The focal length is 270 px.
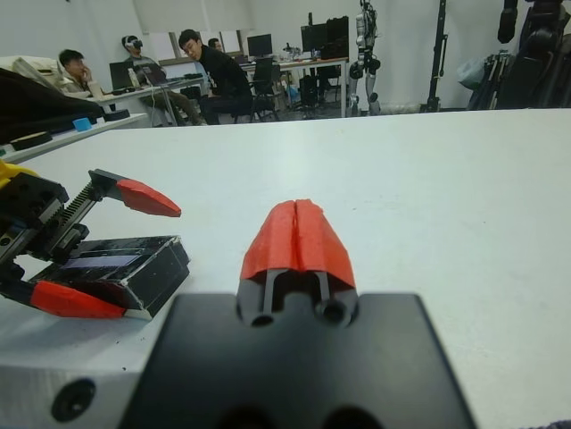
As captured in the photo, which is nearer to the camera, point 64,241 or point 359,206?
point 64,241

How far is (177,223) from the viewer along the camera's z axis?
0.254 m

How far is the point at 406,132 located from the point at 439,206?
0.670 ft

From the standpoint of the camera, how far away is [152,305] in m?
0.162

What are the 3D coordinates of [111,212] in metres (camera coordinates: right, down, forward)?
(-0.198, -0.021, 0.288)

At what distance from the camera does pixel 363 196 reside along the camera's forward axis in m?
0.254

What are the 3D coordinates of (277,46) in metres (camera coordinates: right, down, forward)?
(-0.186, -2.122, 3.054)

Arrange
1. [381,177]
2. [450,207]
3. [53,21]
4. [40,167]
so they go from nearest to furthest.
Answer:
[450,207], [381,177], [40,167], [53,21]

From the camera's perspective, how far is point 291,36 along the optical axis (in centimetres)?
294.9

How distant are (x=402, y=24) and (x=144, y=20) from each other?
2.916m

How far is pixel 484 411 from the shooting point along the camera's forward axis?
106 mm

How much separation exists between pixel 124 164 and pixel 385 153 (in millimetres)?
392

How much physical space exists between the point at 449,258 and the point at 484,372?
0.076 metres

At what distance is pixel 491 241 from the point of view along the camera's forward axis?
0.184m

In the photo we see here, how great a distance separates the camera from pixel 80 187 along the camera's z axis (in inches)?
14.35

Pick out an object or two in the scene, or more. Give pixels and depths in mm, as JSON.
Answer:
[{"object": "lid", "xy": [117, 269], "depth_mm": 158}]

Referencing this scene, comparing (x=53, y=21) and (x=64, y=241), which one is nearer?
(x=64, y=241)

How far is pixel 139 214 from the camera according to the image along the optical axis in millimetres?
277
